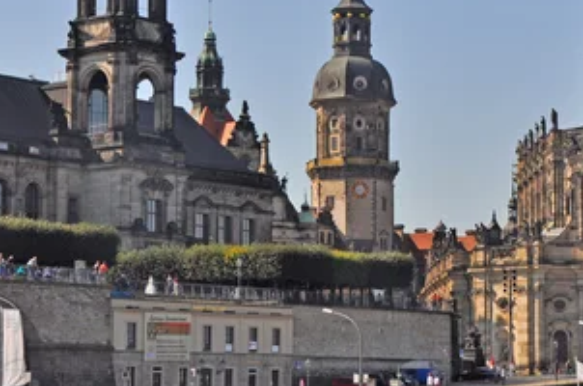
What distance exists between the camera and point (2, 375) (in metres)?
70.8

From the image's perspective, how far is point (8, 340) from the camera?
7219 centimetres

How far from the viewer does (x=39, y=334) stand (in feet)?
261

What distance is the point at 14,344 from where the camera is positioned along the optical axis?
72.0m
